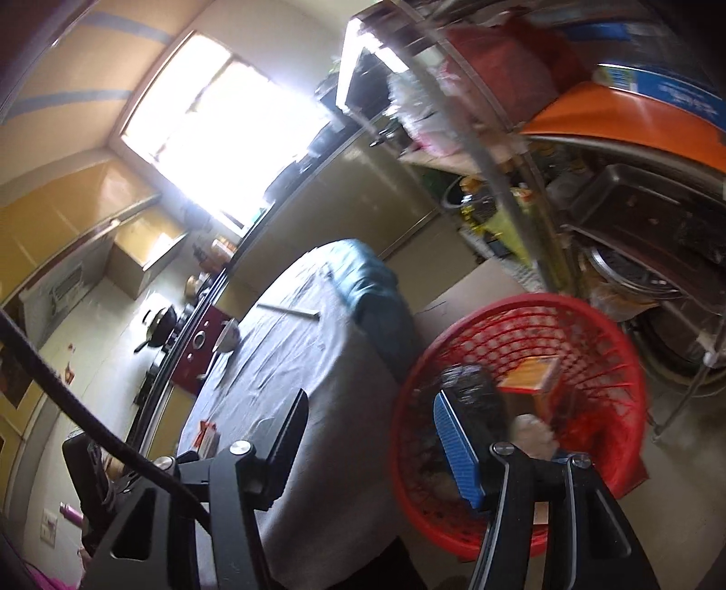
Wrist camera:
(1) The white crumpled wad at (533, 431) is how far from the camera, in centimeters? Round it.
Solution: 20 centimeters.
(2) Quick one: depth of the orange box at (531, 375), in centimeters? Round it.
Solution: I'd say 24 centimeters.
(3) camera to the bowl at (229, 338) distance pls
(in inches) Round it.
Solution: It's roughly 29 inches from the lens.
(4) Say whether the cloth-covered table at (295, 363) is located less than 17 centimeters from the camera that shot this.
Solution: nope
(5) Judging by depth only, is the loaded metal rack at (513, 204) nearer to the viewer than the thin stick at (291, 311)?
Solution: yep
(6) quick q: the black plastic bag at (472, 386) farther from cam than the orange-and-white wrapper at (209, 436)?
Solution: nope
